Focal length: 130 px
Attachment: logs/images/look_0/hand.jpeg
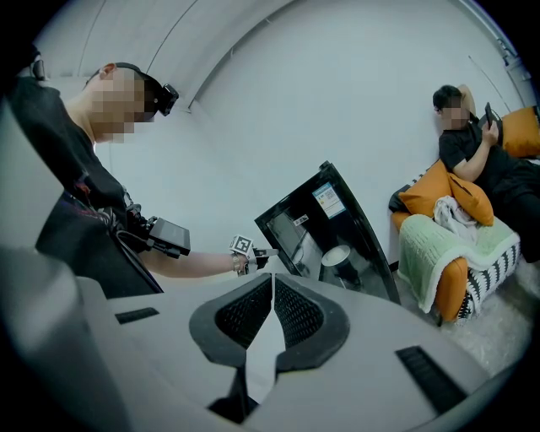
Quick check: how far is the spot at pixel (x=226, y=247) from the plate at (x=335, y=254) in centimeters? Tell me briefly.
I'd say 61.1 cm.

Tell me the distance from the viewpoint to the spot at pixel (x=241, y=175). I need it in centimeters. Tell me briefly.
112.9 cm or so.

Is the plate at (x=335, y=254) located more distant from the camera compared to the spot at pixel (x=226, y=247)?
no

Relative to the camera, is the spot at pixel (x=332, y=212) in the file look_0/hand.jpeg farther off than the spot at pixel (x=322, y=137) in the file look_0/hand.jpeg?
no

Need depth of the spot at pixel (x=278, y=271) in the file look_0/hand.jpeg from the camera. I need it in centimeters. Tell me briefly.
92.6 cm.

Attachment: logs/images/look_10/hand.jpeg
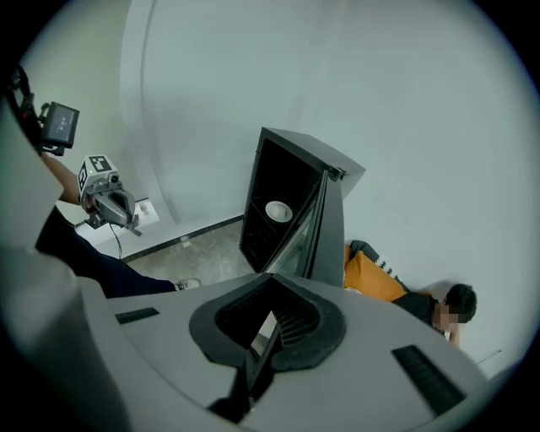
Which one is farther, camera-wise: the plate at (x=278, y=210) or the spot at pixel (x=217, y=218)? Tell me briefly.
That's the spot at pixel (x=217, y=218).

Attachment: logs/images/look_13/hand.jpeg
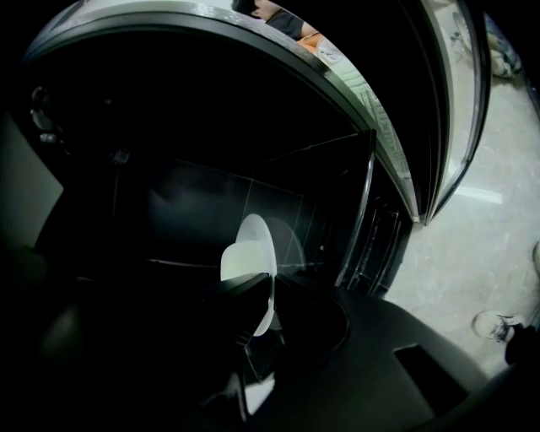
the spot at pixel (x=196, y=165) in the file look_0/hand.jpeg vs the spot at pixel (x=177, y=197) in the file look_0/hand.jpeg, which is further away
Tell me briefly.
Farther: the spot at pixel (x=196, y=165) in the file look_0/hand.jpeg

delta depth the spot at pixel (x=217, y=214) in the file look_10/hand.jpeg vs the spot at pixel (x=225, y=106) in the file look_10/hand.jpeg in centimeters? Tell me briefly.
by 59.0 cm

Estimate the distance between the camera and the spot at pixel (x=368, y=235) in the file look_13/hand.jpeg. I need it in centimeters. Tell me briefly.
It's roughly 52.3 cm from the lens.

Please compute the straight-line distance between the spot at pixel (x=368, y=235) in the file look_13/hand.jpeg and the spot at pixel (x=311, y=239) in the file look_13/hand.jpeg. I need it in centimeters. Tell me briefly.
I'd say 30.4 cm.

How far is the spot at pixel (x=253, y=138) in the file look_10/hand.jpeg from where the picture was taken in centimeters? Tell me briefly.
Depth: 81.9 cm.

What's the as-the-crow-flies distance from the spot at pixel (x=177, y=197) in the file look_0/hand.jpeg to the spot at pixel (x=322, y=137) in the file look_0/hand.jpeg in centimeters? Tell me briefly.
Best guess: 105.9 cm.

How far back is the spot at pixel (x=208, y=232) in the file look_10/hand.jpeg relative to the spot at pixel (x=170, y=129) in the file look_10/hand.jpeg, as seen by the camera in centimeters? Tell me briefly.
Estimated 77.6 cm.

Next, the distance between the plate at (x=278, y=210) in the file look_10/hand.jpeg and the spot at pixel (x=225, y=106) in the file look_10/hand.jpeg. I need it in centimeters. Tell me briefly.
Around 66.6 cm, point to point.

